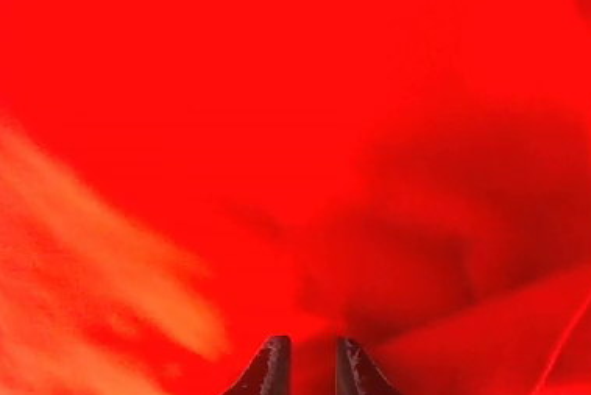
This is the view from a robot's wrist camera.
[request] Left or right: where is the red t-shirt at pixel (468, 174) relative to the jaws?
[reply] Right.
